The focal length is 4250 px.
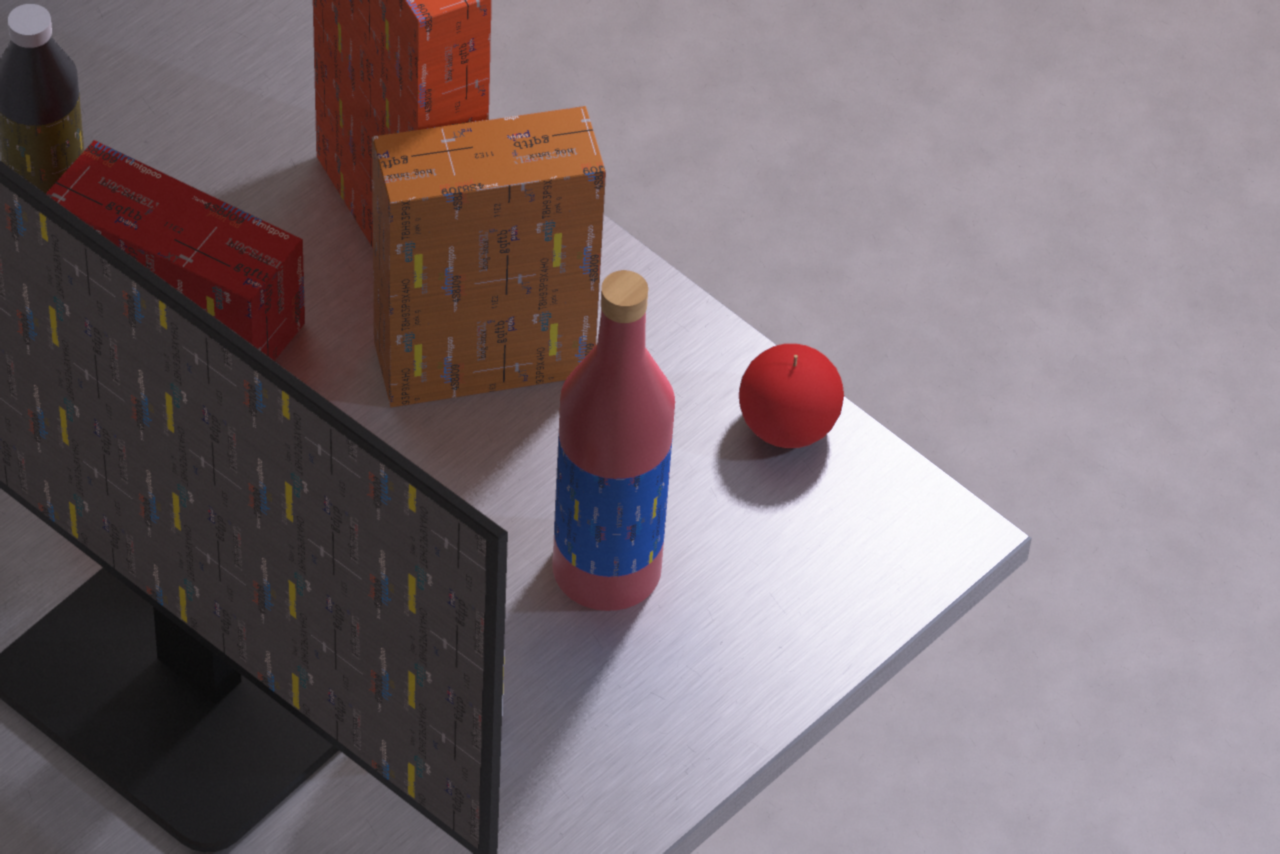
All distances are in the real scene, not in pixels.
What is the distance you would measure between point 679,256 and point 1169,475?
52.2cm

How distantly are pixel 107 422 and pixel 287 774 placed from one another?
293 millimetres

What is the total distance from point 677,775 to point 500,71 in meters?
1.535

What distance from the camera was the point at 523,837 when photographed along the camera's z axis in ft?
9.226

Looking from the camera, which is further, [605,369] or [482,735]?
[605,369]

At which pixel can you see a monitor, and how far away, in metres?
(231, 559), 2.675 metres

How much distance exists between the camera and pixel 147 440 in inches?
104.48

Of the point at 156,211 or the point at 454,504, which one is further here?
the point at 156,211

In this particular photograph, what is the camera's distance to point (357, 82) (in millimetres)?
3009

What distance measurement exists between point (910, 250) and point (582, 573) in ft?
4.256

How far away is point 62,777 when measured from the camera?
2825 millimetres

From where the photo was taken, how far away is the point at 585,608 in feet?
9.609

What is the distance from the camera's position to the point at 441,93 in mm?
2899

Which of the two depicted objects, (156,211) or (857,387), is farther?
(857,387)

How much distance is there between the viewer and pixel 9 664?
9.406 ft

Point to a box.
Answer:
(486, 254)

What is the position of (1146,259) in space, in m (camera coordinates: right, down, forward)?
(0.493, -0.163, 4.140)

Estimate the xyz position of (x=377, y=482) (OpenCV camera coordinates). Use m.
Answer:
(-0.153, 0.032, 2.476)

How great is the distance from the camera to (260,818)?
9.209 ft
